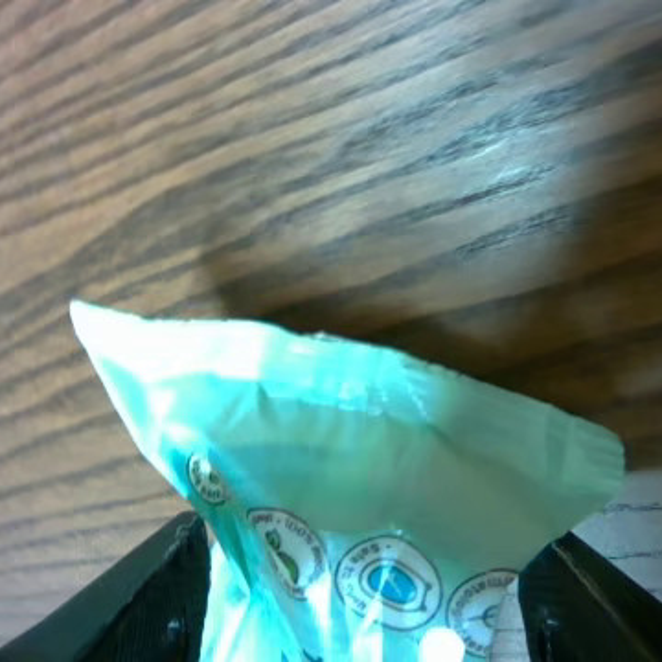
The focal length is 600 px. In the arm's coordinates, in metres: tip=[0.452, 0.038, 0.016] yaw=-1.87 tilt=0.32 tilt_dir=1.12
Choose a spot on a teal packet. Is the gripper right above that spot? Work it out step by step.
Teal packet: pixel (381, 479)
Spot straight below the gripper: (361, 547)
Offset right in the image ≈ 0.004 m
Offset up in the image ≈ 0.015 m
Image right, in the arm's axes = (cos(yaw), sin(yaw)) = (cos(-1.87), sin(-1.87)) = (-0.295, -0.956)
Image up, in the arm's axes = (-sin(yaw), cos(yaw)) = (0.956, -0.295)
Move = offset right * image right + offset up * image up = 0.004 * (-0.295, -0.956) + 0.015 * (0.956, -0.295) = (0.013, -0.008) m
Target = tip + move = (0.452, 0.038) + (0.013, -0.008) = (0.465, 0.030) m
Distance to move = sqrt(0.013^2 + (-0.008)^2) = 0.015 m
Lined up (within 0.02 m)? 0.015 < 0.02, so yes
